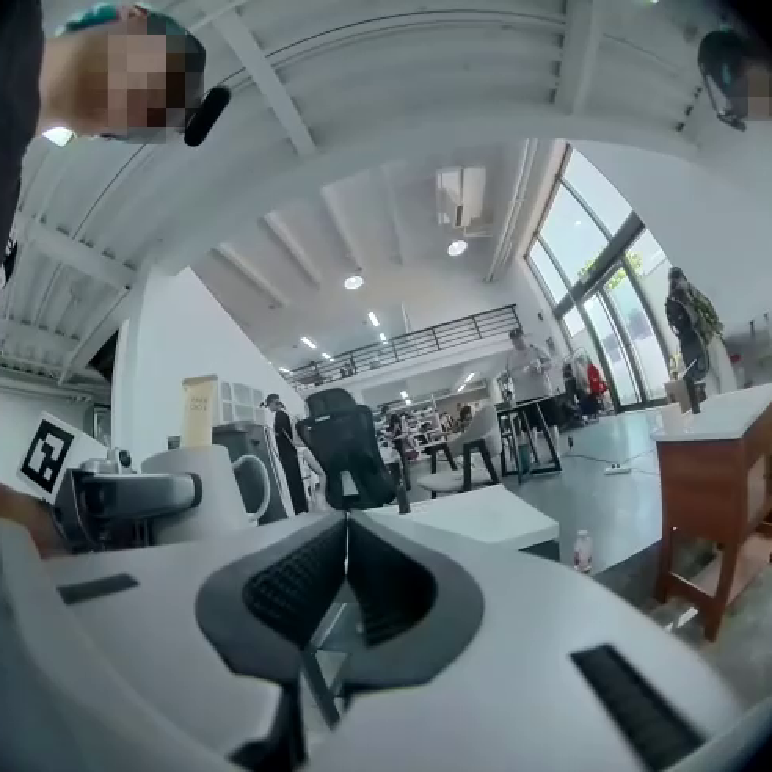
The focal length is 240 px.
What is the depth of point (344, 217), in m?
4.62
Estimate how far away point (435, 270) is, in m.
6.22
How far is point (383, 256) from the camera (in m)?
5.90
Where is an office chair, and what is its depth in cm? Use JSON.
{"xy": [341, 447], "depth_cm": 137.6}
